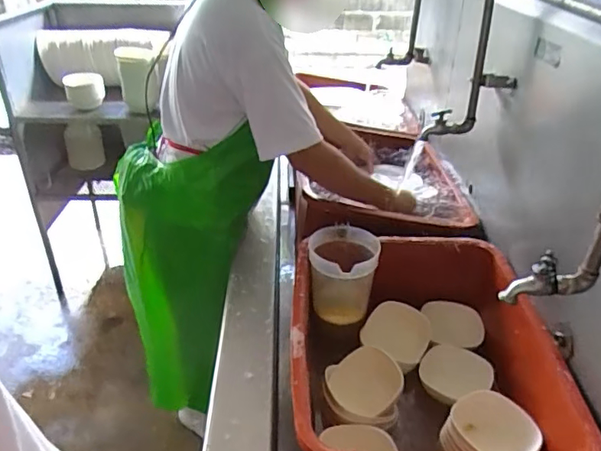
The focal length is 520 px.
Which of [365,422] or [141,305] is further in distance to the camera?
[141,305]

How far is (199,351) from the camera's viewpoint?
1550 mm

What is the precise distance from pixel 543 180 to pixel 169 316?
3.464 ft

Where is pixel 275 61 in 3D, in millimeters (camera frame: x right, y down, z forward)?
(-50, -331, 1051)

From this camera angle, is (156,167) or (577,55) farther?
(156,167)

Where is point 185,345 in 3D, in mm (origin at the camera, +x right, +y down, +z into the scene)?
(-341, 356, 1554)

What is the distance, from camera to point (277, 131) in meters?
1.105

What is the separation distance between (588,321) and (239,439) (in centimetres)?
58.5

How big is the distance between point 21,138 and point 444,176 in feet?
5.247

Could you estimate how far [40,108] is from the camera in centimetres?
206.7

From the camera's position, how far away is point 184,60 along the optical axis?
114.3 centimetres

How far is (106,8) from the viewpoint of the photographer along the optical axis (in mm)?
2523

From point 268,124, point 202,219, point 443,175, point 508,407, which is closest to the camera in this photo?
point 508,407

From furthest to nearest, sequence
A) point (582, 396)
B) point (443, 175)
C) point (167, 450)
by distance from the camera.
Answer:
point (167, 450), point (443, 175), point (582, 396)

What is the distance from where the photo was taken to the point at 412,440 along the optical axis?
101.2 cm

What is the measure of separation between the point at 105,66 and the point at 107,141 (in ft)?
1.021

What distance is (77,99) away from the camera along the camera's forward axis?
2.097 m

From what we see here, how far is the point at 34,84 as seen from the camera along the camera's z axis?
2104 millimetres

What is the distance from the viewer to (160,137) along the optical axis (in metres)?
1.318

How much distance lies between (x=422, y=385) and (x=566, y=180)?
51.0cm

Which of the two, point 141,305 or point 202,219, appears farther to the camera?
point 141,305

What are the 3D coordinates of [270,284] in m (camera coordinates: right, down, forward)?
(-0.068, 0.132, 1.169)

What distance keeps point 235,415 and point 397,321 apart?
419 millimetres
